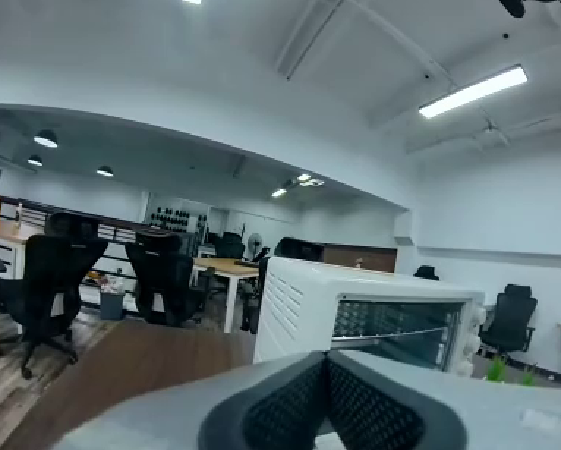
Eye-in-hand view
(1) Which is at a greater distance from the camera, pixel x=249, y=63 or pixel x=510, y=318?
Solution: pixel x=249, y=63
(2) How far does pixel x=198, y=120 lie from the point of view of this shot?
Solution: 7.9 ft
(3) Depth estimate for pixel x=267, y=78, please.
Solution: 8.6 ft
